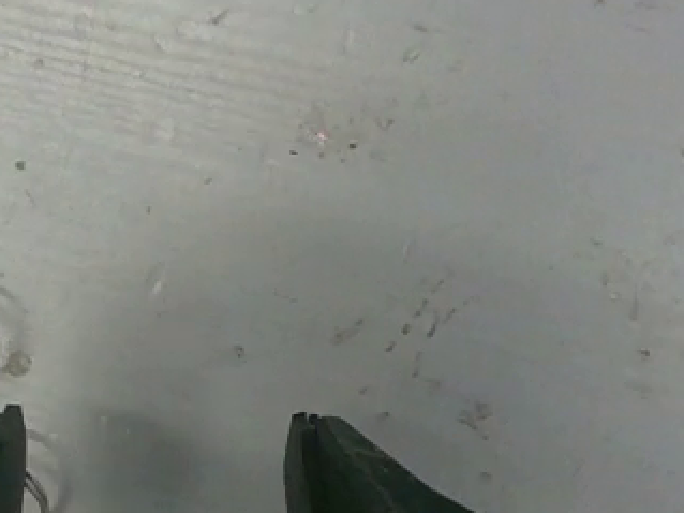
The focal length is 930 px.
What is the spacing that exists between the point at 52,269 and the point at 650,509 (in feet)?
0.420

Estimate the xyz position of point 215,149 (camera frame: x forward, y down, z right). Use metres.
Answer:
(0.179, -0.021, -0.025)

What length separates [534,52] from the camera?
0.613 feet

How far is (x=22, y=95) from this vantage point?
0.174m

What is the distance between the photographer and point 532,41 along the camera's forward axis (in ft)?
0.613

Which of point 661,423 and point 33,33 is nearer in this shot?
point 33,33

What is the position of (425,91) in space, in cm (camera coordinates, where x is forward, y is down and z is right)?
(18.5, -3.1, 1.5)

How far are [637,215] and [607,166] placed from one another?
11mm

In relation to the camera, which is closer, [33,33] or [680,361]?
[33,33]

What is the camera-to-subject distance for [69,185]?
17.6 cm

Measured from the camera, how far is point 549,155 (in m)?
0.189

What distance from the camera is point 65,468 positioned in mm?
179

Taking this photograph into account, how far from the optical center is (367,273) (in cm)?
18.5

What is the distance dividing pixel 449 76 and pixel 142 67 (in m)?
0.058

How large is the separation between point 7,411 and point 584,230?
117 mm

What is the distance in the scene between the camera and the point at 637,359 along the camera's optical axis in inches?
7.62

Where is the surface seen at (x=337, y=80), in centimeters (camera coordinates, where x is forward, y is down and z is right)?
(18.2, -3.3, -0.2)

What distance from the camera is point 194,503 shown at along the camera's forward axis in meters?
0.183

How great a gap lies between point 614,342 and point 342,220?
58 millimetres
